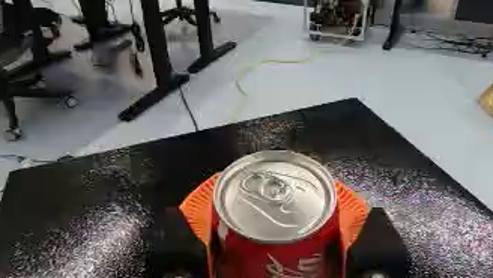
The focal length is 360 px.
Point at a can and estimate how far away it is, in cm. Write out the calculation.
Position in the image: (277, 203)
Opposite edges: (221, 253), (328, 253)
Apparent span = 328 − 221 = 107 px
Physical span ≈ 4.6 cm
Depth = focal length × physical span ÷ apparent span = 360 × 4.6 ÷ 107 = 15.5 cm
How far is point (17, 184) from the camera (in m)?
0.400
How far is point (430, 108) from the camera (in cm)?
213.0
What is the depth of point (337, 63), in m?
2.670
